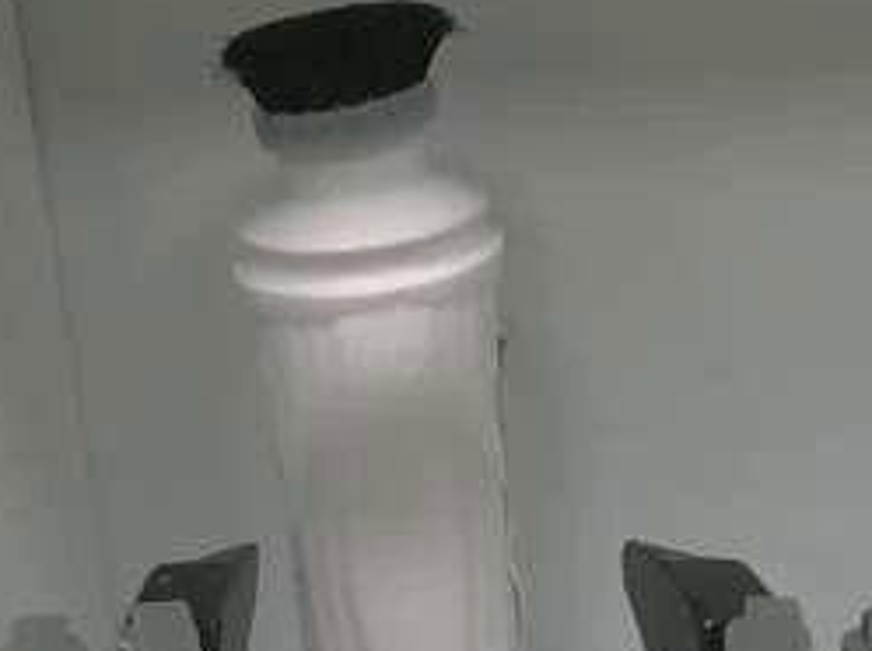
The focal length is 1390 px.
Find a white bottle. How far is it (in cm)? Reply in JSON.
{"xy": [372, 253], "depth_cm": 18.8}
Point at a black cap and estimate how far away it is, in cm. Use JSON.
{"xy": [348, 54], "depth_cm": 18.6}
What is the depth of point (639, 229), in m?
0.26
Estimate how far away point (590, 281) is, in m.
0.26
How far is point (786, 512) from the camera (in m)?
0.27
